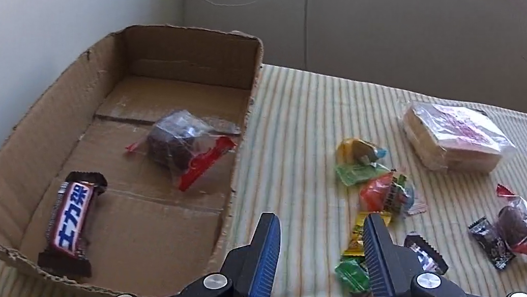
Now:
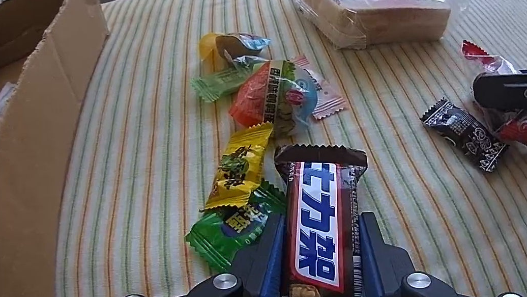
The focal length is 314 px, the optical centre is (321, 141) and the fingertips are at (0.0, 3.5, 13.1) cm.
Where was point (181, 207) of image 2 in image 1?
[326, 248]
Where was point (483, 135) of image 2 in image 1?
[502, 246]
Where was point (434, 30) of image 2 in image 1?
[487, 167]
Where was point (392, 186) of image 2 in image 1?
[445, 264]
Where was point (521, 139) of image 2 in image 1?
[525, 252]
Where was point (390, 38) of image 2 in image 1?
[459, 169]
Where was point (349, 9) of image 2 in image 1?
[443, 147]
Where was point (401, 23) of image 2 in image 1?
[469, 160]
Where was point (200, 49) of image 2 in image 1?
[339, 143]
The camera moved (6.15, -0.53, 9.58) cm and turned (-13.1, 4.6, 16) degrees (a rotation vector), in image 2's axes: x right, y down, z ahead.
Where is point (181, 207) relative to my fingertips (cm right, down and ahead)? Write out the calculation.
Same point in image 1: (326, 248)
Lens distortion: too large to triangulate
Depth by eye ≈ 12.8 cm
Right of the camera ≈ -6.3 cm
Down from the camera ≈ 2.9 cm
Offset = (right, down, depth) - fingertips = (-6.3, 2.9, 12.8) - (0.0, 3.5, 13.1) = (-6.3, -0.6, -0.3) cm
Between the fingers? no
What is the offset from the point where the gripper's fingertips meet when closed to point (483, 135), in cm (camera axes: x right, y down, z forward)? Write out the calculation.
Same point in image 1: (502, 246)
Lens distortion: too large to triangulate
Depth by eye ≈ 16.1 cm
Right of the camera ≈ 9.2 cm
Down from the camera ≈ -0.3 cm
Offset = (right, down, depth) - fingertips = (9.2, -0.3, 16.1) - (0.0, 3.5, 13.1) = (9.2, -3.8, 3.0) cm
Between the fingers? no
